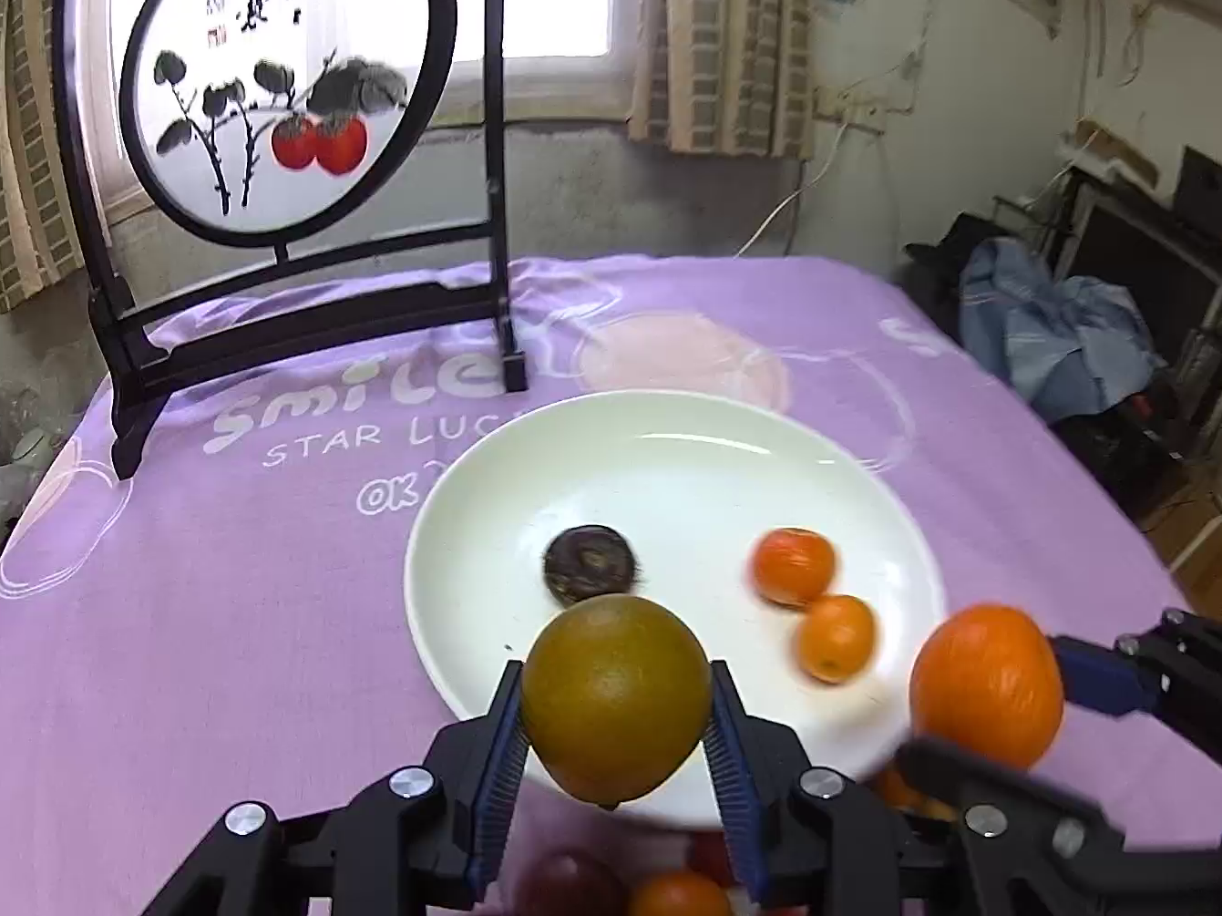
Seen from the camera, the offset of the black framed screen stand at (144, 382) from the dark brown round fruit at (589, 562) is 40.0 cm left, 14.8 cm up and 9.4 cm forward.
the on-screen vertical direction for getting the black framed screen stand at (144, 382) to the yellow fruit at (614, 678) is down
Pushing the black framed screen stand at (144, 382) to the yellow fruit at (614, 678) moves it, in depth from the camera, closer
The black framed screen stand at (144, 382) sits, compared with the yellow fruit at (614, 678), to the left in the photo.
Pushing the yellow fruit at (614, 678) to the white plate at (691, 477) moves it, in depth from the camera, farther
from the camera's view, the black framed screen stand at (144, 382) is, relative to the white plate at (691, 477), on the left.
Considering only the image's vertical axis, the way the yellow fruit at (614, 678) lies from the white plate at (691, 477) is down.
